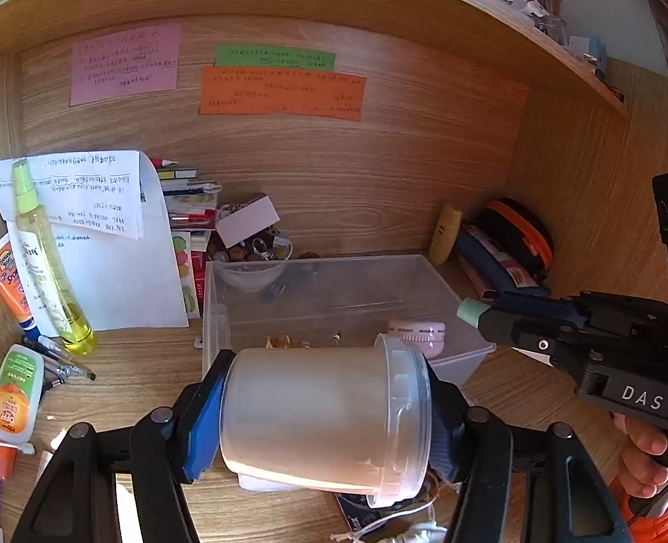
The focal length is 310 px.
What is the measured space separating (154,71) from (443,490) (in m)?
0.53

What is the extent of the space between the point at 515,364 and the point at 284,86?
45.7 centimetres

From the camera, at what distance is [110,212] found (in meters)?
0.18

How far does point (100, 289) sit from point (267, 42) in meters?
0.34

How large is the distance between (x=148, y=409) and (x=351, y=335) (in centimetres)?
23.4

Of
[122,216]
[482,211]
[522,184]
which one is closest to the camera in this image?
[122,216]

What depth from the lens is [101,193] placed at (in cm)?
17.6

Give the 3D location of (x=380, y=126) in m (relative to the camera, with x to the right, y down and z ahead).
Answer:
(0.066, -0.202, 0.391)

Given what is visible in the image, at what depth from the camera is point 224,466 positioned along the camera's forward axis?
0.20m

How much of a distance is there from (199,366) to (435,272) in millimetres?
282

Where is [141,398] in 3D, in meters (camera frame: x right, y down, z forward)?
(-0.183, 0.121, 0.231)

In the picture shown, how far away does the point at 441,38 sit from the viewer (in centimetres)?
29.2

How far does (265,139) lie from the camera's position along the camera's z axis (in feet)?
1.17

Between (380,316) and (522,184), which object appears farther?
(522,184)

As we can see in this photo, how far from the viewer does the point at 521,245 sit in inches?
16.38

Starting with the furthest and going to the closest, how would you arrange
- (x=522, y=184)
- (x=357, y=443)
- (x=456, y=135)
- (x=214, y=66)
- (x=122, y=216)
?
(x=522, y=184) > (x=456, y=135) > (x=214, y=66) > (x=122, y=216) > (x=357, y=443)

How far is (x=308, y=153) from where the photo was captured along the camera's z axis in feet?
1.26

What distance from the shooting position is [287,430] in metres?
0.08

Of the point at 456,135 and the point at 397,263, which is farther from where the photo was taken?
the point at 456,135

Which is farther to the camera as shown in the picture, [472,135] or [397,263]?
[472,135]

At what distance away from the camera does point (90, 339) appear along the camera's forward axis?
0.26m

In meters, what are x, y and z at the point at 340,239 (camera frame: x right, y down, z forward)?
(0.011, -0.051, 0.478)

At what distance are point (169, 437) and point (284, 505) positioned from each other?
181mm
